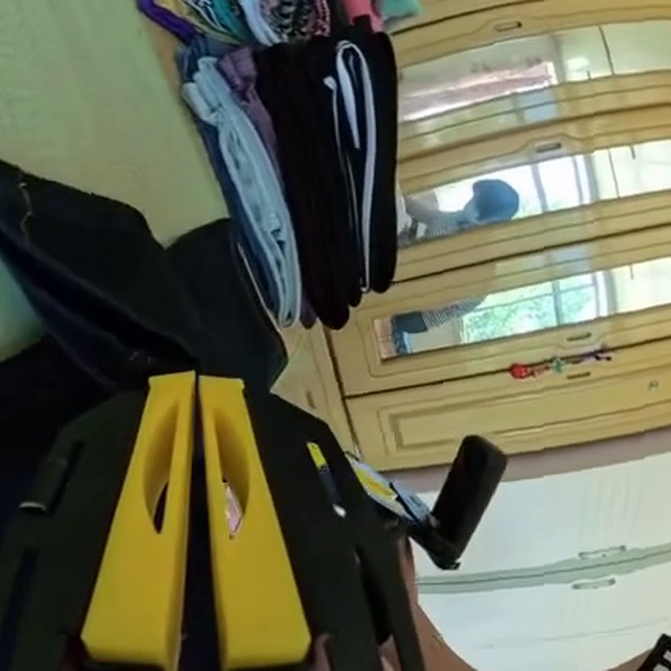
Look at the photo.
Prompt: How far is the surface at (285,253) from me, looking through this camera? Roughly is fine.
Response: 74 cm.

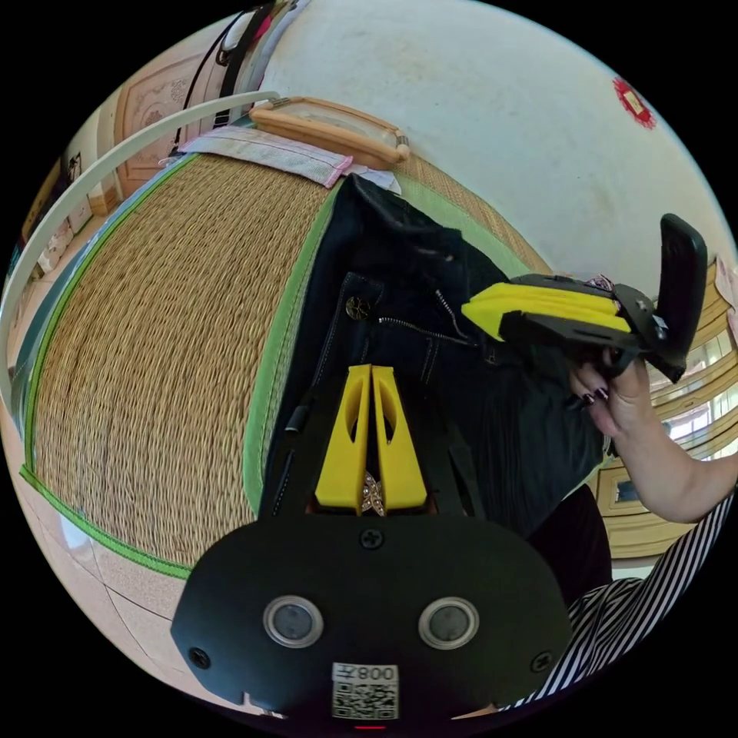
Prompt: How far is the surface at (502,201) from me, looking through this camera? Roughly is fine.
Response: 66 cm.

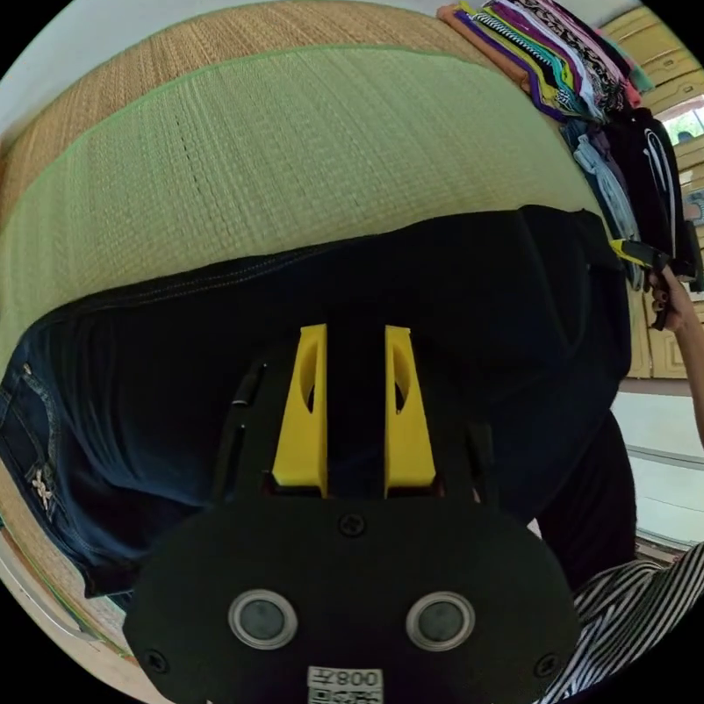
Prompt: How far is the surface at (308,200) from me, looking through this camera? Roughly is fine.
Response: 21 cm.

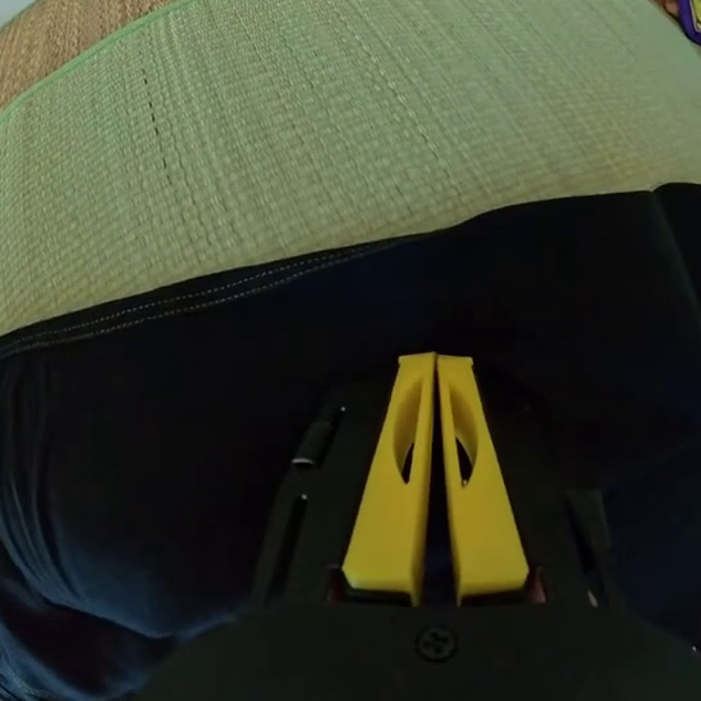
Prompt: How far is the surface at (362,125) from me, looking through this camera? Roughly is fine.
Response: 24 cm.

